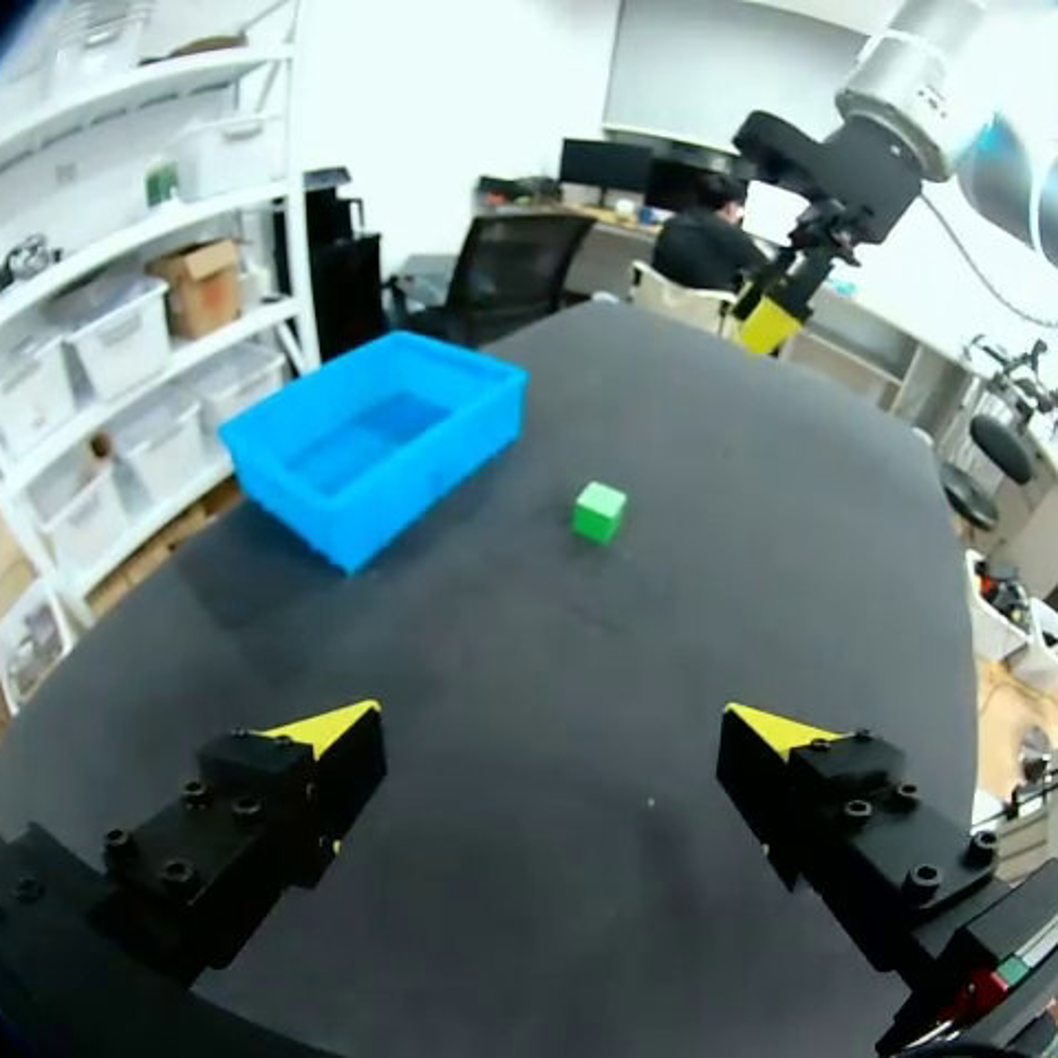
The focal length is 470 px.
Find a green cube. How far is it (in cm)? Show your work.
Location: (598, 519)
Endpoints: (587, 539), (608, 487)
Apparent size = √((608 − 587)² + (539 − 487)²) = 56 px
Real size ≈ 4.2 cm
Distance from the camera = focal length × real size / apparent size = 470 × 4.2 / 56 = 35.2 cm
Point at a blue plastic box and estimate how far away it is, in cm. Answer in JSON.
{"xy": [351, 450], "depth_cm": 40.1}
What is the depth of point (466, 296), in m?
1.18
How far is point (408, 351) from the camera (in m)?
0.44
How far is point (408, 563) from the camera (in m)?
0.32
